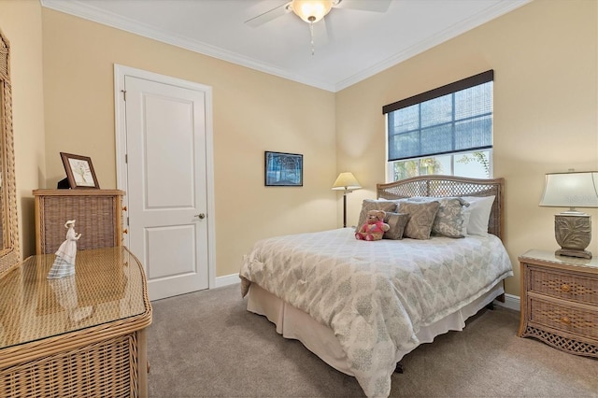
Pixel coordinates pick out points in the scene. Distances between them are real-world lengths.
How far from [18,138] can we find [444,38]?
3.89 metres

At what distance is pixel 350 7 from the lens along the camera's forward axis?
7.40 ft

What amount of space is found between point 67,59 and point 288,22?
6.96 feet

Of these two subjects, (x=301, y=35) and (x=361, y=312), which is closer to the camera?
(x=361, y=312)

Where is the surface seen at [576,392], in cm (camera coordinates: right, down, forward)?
(154, 108, 151)

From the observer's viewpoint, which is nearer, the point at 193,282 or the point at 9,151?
the point at 9,151

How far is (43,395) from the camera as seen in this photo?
0.63 metres

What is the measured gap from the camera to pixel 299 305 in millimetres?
1863

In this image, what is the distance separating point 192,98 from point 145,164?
3.09 ft

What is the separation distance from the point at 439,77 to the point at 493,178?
4.37ft

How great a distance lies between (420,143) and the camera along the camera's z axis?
3.45 meters

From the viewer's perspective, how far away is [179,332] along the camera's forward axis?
2.26 meters

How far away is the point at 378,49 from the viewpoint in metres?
3.38

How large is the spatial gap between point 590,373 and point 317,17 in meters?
3.20

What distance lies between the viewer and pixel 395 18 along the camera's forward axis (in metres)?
2.75

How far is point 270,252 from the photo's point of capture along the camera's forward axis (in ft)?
7.57

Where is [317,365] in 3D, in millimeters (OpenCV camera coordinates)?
(120, 1095, 1788)

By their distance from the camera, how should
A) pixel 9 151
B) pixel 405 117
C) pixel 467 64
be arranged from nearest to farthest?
pixel 9 151 → pixel 467 64 → pixel 405 117

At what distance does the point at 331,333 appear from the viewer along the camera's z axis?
1701 mm

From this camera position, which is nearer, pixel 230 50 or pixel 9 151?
pixel 9 151

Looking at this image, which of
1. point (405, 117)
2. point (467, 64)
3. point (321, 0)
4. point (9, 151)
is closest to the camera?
point (9, 151)

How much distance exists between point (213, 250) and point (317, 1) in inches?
110

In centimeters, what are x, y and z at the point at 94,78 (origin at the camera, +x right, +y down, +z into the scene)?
(-200, -117, 266)
